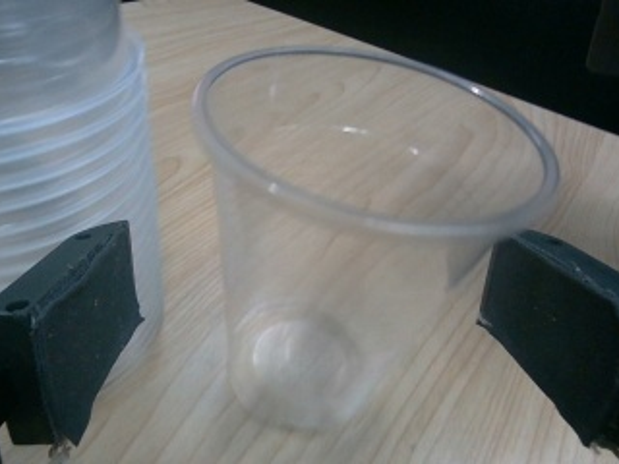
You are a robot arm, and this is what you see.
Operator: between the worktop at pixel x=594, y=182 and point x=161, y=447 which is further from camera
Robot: The more distant is the worktop at pixel x=594, y=182.
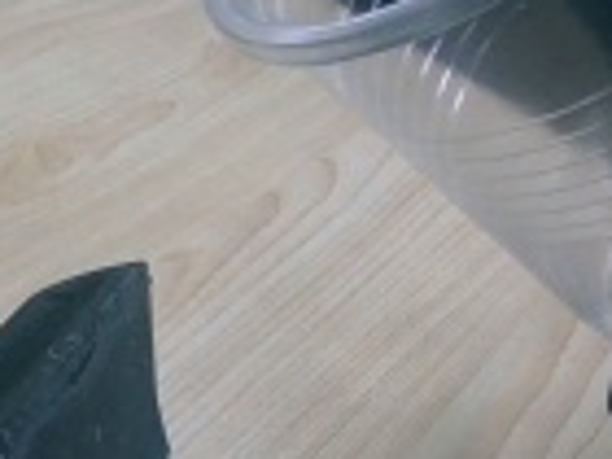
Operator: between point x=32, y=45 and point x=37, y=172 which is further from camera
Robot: The more distant is point x=32, y=45.
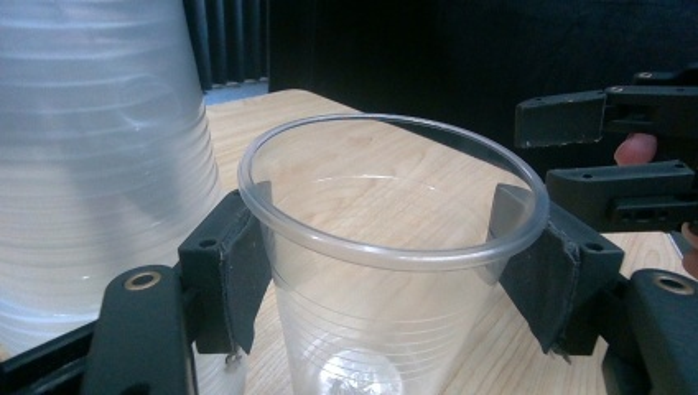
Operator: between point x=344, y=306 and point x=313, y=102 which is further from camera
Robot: The more distant is point x=313, y=102.
